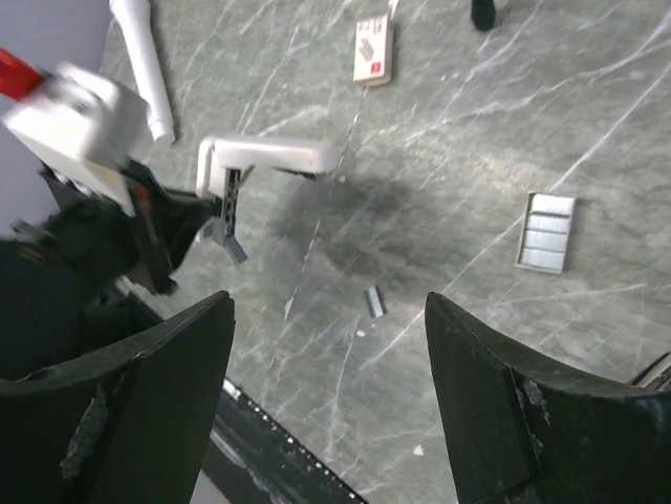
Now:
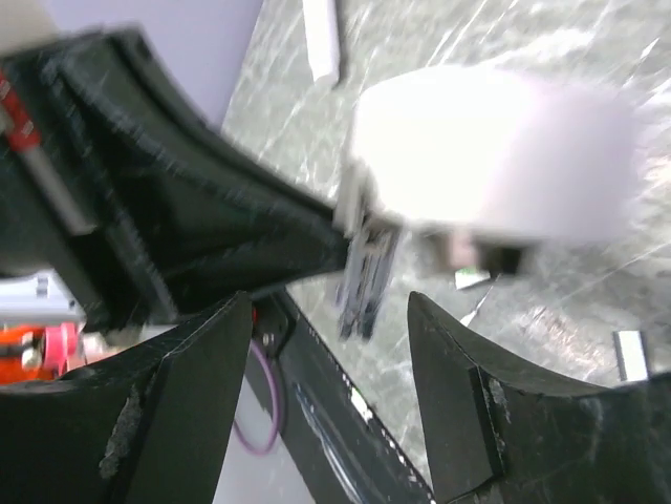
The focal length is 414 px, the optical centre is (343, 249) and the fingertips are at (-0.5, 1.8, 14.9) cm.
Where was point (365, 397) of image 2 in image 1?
[233, 381]
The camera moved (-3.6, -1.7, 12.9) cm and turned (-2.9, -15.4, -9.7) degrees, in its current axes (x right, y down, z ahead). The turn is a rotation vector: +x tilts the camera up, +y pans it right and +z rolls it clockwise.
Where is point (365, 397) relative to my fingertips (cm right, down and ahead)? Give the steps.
Same point in image 1: (233, 381)
Lens distortion: small
Corrected for the turn = (233, 381) rotated by (2.9, 15.4, 9.7) degrees = (329, 343)
Disparity in y = 343 − 397 = -54 px
Pixels from centre = 343 − 249 = 94 px
Depth = (focal length × move down − pixels from centre × move ahead) ÷ disparity = (414 × (-1.7) − 94 × 12.9) ÷ (-54) = (-703.8 − 1212.6) ÷ (-54) = -1916.4 ÷ (-54) = 35.5 cm
Right of the camera = (x − centre x) × depth ÷ focal length = (365 − 343) × 35.5 ÷ 414 = 1.9 cm
Down from the camera = (y − centre y) × depth ÷ focal length = (397 − 249) × 35.5 ÷ 414 = 12.7 cm
Offset = (right, down, depth) − fingertips = (1.9, 12.7, 35.5) − (-0.5, 1.8, 14.9) = (2.4, 10.9, 20.6) cm
Between the fingers? no
